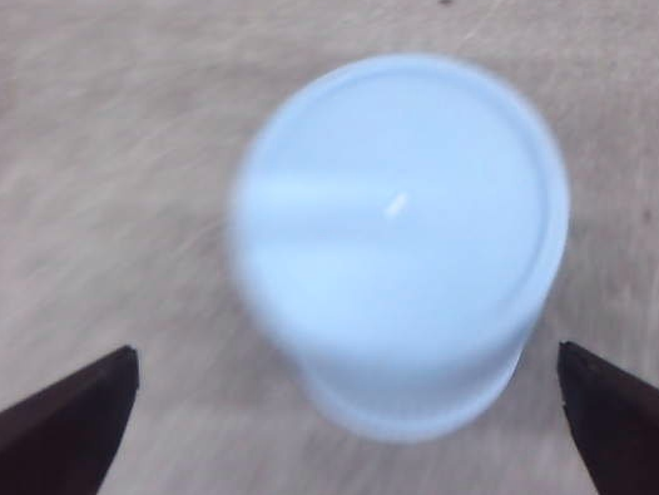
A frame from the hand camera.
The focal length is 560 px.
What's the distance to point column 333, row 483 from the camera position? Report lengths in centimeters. 18.8 cm
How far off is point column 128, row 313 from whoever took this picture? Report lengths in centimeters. 21.3 cm
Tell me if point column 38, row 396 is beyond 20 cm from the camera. no
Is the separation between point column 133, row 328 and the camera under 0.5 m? yes
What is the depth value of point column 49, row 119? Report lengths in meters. 0.240 m
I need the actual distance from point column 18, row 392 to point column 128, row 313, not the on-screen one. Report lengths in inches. 1.8 in
